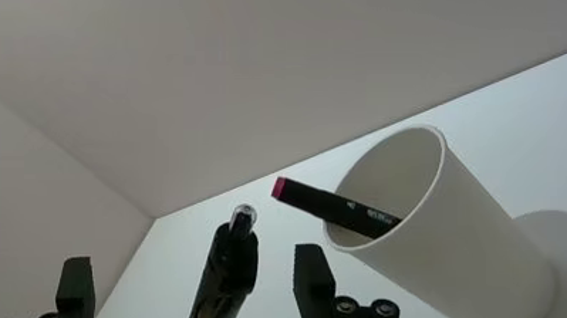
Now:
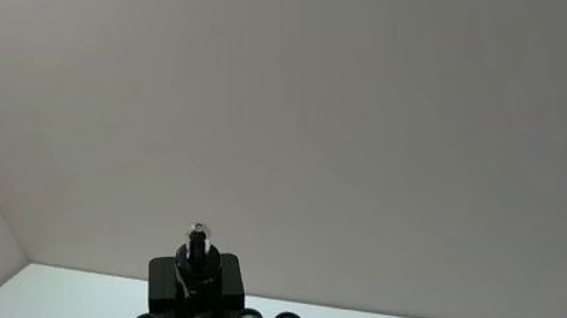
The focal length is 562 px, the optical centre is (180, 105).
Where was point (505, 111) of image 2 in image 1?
out of view
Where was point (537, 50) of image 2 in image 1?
out of view
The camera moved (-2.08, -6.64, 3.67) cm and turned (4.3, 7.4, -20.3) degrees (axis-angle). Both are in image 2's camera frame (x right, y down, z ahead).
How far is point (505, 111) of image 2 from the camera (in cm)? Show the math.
In image 1: out of view, so can't triangulate
Depth ≈ 37.2 cm
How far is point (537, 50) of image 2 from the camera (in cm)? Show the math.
In image 1: out of view, so can't triangulate
Depth ≈ 34.3 cm
